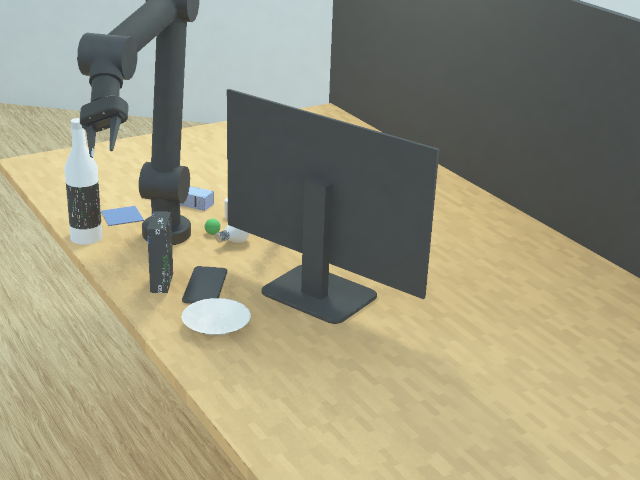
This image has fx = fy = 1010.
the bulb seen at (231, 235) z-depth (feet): 7.9
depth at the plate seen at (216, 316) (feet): 7.0
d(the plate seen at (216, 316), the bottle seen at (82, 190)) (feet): 1.6
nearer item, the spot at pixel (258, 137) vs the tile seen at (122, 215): spot at pixel (258, 137)
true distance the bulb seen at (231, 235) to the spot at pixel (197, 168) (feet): 1.6
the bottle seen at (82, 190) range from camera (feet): 7.7
